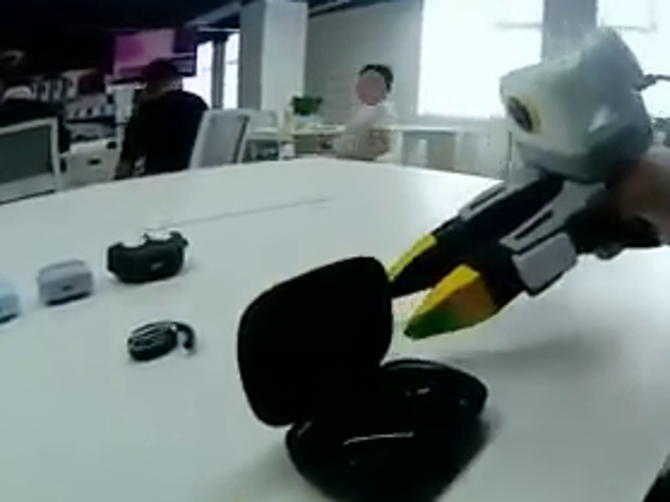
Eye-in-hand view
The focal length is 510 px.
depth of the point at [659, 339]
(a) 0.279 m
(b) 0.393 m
a
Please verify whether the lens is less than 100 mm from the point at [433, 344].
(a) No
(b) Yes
a
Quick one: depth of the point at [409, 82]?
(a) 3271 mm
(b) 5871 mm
b
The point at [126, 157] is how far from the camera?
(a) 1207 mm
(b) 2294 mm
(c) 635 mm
b
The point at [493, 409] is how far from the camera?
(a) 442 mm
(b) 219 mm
b
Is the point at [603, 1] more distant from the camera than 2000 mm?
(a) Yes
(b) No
a
